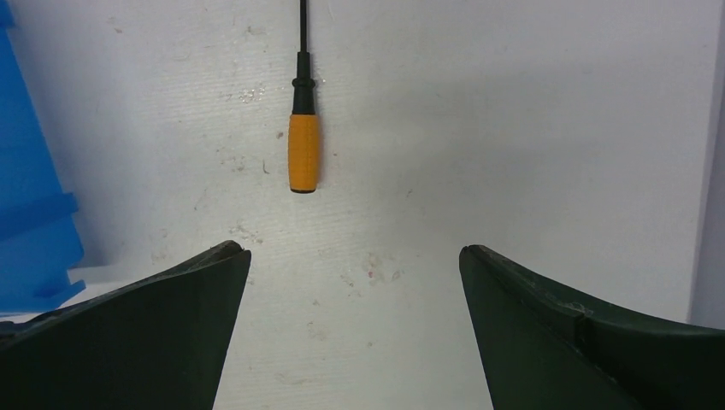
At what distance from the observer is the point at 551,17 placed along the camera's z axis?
25.1 cm

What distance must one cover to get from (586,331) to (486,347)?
0.058 meters

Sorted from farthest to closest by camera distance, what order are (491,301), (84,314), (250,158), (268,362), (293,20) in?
(268,362) > (250,158) > (293,20) > (491,301) > (84,314)

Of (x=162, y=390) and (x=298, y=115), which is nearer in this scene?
(x=162, y=390)

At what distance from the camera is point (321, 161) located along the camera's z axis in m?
0.280

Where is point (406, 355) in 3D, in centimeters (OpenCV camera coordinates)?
(4.1, 13.3, 32.4)

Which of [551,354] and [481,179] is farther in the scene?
[481,179]

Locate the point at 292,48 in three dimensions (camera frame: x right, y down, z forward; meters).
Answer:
(-0.047, -0.110, 0.259)

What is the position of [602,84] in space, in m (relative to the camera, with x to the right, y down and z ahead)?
(0.173, -0.085, 0.262)

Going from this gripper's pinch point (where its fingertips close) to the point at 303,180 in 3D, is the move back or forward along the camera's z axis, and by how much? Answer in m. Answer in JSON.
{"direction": "forward", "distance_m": 0.112}

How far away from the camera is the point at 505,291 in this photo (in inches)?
4.13

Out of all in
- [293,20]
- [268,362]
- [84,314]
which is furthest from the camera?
[268,362]

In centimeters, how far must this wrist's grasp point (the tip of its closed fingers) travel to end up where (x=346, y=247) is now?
15.0

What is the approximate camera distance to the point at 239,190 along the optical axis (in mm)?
287

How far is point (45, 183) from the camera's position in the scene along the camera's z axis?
0.272m

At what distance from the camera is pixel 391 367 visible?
0.328 metres

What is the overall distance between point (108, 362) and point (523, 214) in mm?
282

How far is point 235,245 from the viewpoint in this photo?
140 millimetres

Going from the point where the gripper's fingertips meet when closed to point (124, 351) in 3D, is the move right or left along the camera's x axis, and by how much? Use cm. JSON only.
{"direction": "left", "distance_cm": 4.4}

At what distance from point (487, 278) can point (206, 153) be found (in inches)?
9.19

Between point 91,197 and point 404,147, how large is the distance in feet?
0.817

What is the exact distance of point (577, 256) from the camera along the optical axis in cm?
29.7

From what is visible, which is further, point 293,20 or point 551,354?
point 293,20

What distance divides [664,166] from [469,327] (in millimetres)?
195

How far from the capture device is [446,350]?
322 mm

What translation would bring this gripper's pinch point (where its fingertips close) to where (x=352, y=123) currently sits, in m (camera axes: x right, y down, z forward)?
(-0.002, -0.078, 0.123)

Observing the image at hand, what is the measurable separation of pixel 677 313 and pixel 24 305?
49.3 cm
